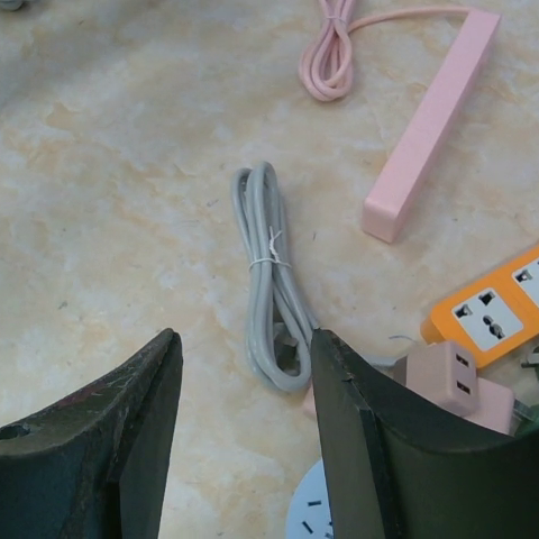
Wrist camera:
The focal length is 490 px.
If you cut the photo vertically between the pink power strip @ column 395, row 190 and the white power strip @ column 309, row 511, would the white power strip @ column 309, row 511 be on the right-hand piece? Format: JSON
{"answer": "no"}
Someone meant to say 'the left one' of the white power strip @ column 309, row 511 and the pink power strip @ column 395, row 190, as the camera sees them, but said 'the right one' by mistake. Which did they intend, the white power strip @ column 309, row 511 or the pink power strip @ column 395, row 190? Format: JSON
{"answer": "the white power strip"}
